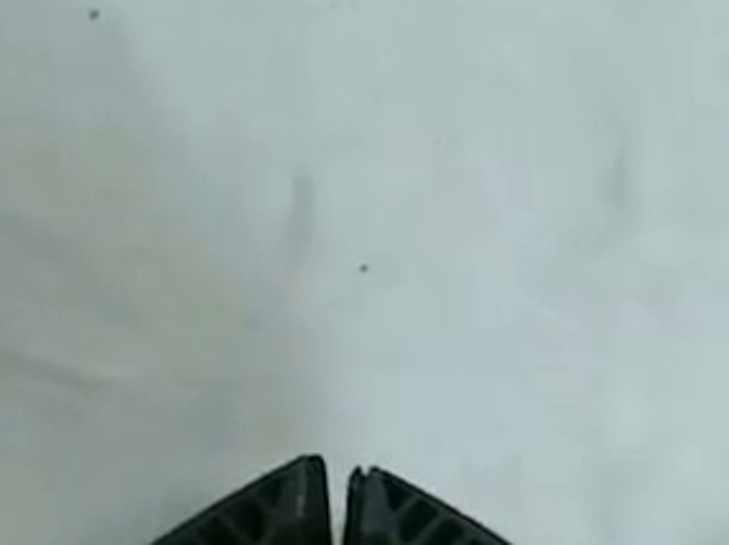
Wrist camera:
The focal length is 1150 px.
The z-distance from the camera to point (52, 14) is 5.2 inches.
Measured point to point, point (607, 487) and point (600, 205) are 1.4 inches apart.
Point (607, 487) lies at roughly 5.5 inches from the camera.
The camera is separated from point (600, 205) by 5.4 inches.
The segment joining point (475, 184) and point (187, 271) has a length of 1.4 inches.
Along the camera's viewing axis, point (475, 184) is 5.3 inches out.
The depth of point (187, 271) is 5.3 inches.
